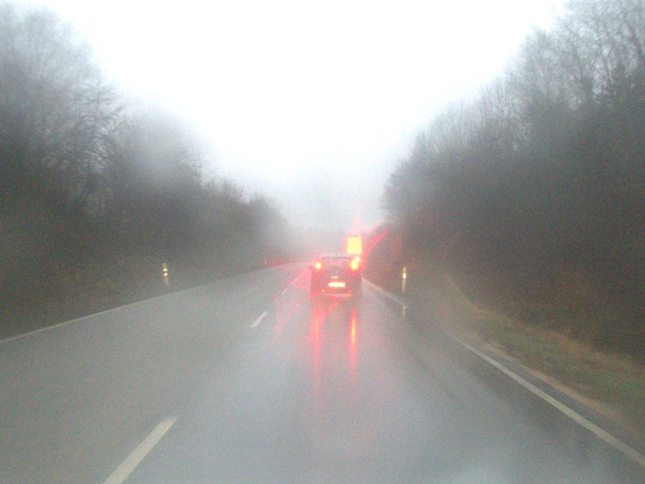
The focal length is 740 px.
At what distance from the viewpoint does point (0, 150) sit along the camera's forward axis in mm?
25005

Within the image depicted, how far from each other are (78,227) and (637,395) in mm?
27898

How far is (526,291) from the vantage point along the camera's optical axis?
25.3m

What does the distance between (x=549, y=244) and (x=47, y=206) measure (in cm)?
1989

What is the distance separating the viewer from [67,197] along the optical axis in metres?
30.4

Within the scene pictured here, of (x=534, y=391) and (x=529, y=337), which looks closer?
(x=534, y=391)

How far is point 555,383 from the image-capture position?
29.7 feet

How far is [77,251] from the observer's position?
3097cm

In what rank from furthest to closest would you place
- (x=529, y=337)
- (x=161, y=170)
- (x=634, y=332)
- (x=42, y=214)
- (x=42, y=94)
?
(x=161, y=170) → (x=42, y=214) → (x=42, y=94) → (x=634, y=332) → (x=529, y=337)

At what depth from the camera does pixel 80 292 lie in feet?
82.4

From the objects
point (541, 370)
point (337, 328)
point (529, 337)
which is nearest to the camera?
point (541, 370)

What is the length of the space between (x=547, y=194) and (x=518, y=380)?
57.0 feet

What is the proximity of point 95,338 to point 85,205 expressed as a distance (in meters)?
22.6

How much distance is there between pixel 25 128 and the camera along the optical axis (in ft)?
83.4

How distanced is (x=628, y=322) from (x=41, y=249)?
63.9 feet

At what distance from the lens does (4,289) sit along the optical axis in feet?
67.4

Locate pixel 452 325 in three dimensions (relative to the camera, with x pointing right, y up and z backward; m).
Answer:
(2.82, -1.72, -16.00)

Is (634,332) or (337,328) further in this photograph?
(337,328)

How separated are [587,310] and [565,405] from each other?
545 inches

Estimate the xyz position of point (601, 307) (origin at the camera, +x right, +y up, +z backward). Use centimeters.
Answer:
(748, -168, -1977)

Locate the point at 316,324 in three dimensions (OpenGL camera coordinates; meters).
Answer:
(-0.17, -2.41, -22.77)

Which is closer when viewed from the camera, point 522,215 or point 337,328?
point 337,328

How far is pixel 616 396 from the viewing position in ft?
26.7
